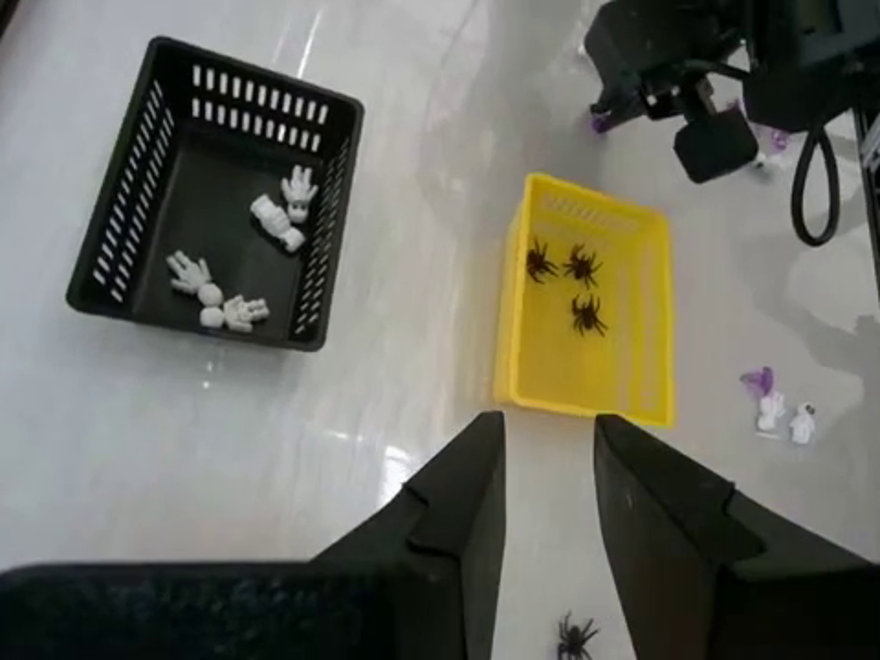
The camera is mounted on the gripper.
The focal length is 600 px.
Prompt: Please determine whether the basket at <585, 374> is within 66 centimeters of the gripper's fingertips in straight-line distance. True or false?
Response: True.

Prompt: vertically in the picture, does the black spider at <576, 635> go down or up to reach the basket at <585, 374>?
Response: Up.

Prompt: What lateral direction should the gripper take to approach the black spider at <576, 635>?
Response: Right.

